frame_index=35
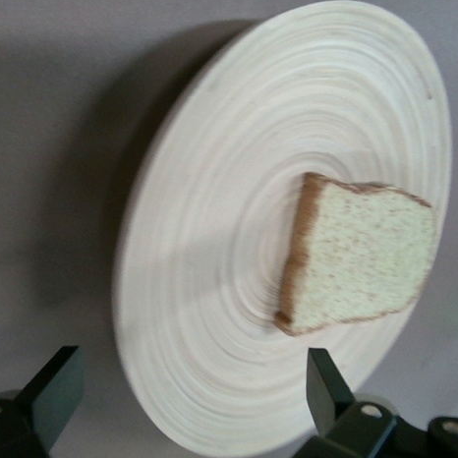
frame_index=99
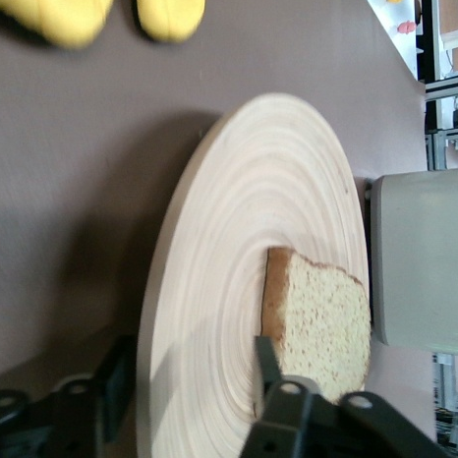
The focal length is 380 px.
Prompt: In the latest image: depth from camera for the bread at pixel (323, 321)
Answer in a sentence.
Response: The camera's distance to the bread at pixel (323, 321) comes out to 28.4 centimetres.

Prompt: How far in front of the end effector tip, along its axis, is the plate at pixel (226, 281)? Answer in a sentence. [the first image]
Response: Looking down the gripper's axis, the fingertips are behind the plate at pixel (226, 281) by 8.6 centimetres.

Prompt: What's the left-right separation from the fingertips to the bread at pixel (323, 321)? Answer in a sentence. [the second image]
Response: Seen from the wrist camera, the bread at pixel (323, 321) is offset from the fingertips by 8.9 centimetres right.

